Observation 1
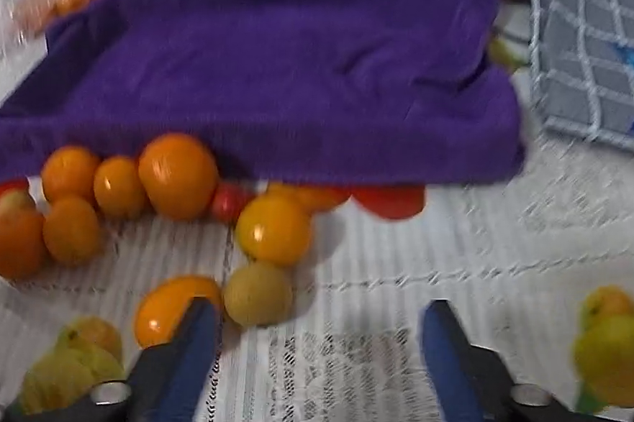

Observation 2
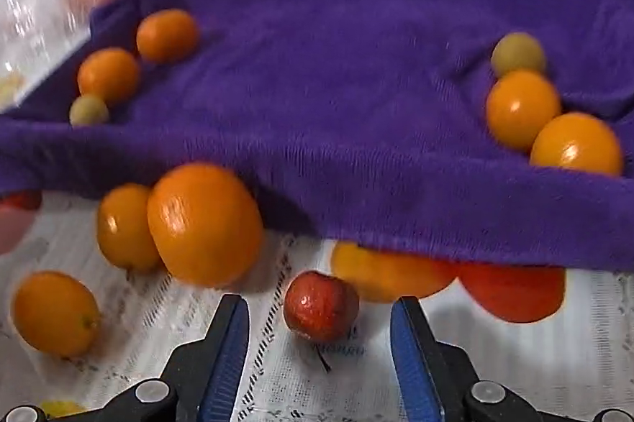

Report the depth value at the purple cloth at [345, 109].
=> 20.7 cm.
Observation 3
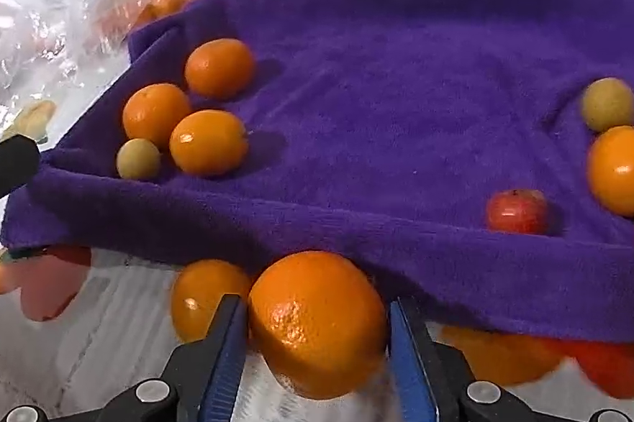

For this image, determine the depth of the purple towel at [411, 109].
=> 21.5 cm.
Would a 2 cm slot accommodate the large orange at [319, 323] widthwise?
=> Nope.
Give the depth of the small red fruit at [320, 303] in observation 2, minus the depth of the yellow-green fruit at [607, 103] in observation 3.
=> -3.8 cm.
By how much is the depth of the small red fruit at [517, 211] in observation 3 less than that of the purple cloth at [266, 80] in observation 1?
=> 15.9 cm.
